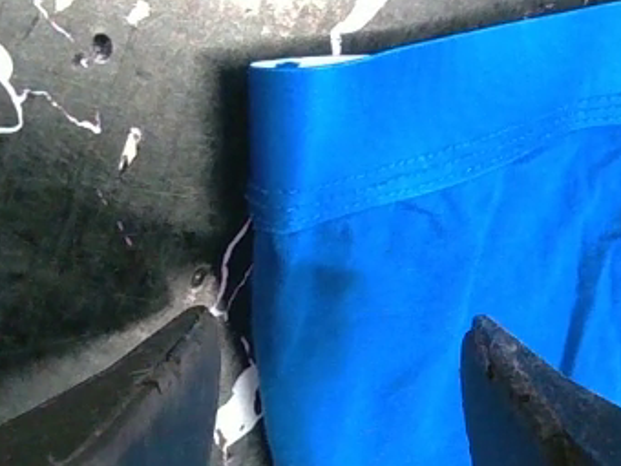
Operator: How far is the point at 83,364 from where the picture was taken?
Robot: 0.154 m
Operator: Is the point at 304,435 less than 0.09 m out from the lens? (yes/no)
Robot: no
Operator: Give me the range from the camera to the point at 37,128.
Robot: 0.136 m
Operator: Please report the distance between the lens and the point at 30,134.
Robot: 0.136 m
